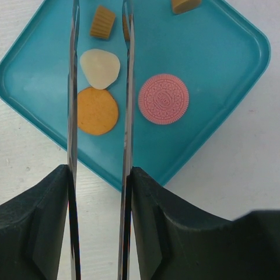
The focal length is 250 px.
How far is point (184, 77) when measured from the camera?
0.774 feet

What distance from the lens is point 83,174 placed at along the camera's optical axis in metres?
0.242

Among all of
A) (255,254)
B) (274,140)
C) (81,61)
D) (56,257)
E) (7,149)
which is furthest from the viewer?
(274,140)

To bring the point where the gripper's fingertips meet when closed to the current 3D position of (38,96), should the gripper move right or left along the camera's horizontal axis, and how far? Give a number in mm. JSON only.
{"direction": "left", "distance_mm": 70}

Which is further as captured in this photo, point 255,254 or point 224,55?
point 224,55

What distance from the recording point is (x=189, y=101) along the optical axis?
240mm

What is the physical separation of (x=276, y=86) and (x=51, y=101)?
0.205 meters

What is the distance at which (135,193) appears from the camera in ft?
0.393

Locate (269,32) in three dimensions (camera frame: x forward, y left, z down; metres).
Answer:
(0.239, -0.113, -0.094)

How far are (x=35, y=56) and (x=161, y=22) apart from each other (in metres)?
0.117

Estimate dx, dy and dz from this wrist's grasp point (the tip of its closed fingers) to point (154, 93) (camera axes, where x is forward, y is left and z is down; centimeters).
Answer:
(8.1, -3.7, -6.0)

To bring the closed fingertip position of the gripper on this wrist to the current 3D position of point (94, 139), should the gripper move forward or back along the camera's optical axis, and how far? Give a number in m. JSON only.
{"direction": "forward", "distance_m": 0.088}

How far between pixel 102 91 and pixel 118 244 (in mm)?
153

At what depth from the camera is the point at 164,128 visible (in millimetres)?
241

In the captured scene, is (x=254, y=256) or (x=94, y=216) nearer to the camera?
(x=254, y=256)

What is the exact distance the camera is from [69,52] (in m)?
0.219

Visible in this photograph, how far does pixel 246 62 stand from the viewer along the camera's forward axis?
0.240m

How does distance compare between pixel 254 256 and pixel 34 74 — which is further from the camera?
pixel 34 74

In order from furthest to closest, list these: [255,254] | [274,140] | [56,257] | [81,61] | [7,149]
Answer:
1. [274,140]
2. [7,149]
3. [81,61]
4. [56,257]
5. [255,254]

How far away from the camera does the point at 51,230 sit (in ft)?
0.293

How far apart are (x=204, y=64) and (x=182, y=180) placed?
0.109 m

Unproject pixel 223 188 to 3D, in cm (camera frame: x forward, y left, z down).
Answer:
(25.8, -7.9, 4.7)

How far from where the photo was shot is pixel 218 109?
0.244 metres

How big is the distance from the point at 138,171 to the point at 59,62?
0.475 ft

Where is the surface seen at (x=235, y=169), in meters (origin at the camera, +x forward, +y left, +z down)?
(0.256, -0.090, 0.028)

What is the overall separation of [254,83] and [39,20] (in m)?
0.199

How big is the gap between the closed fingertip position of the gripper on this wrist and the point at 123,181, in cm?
8.8
